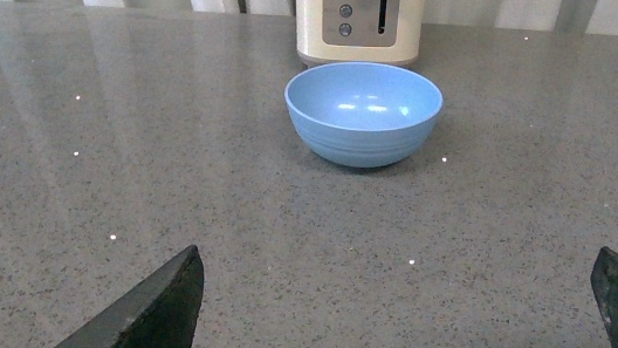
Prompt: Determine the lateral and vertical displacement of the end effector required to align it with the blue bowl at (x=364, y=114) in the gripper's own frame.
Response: 0.6 cm to the right; 11.4 cm down.

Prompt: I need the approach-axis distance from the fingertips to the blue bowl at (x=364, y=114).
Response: 33.9 cm.

